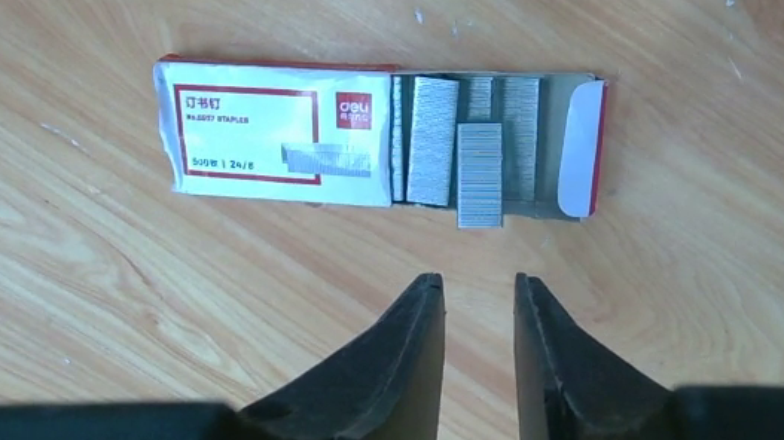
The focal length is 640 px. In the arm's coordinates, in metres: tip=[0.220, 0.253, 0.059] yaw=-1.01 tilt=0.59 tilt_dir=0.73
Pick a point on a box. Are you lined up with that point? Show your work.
Box: pixel (368, 136)
Where the gripper would land: (478, 228)
Error right in the image: about -0.029 m
Error up in the image: about 0.030 m
Image right, in the arm's axes = (cos(yaw), sin(yaw)) = (cos(-1.01), sin(-1.01)) = (0.532, -0.847)
Image up, in the arm's axes = (-sin(yaw), cos(yaw)) = (0.847, 0.532)
Move = error right * image right + error up * image up = -0.029 * (0.532, -0.847) + 0.030 * (0.847, 0.532) = (0.010, 0.041) m
New position = tip + move = (0.220, 0.253) + (0.010, 0.041) = (0.230, 0.294) m
Length of the move = sqrt(0.010^2 + 0.041^2) = 0.042 m
Lined up (within 0.02 m)? 0.042 >= 0.02, so no
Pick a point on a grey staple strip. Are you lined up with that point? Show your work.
Grey staple strip: pixel (478, 202)
Where the gripper would land: (478, 228)
Error right in the image: about 0.002 m
Error up in the image: about 0.012 m
Image right, in the arm's axes = (cos(yaw), sin(yaw)) = (cos(-1.01), sin(-1.01)) = (0.532, -0.847)
Image up, in the arm's axes = (-sin(yaw), cos(yaw)) = (0.847, 0.532)
Move = error right * image right + error up * image up = 0.002 * (0.532, -0.847) + 0.012 * (0.847, 0.532) = (0.011, 0.005) m
New position = tip + move = (0.220, 0.253) + (0.011, 0.005) = (0.231, 0.258) m
Length of the move = sqrt(0.011^2 + 0.005^2) = 0.012 m
Lined up (within 0.02 m)? 0.012 < 0.02, so yes
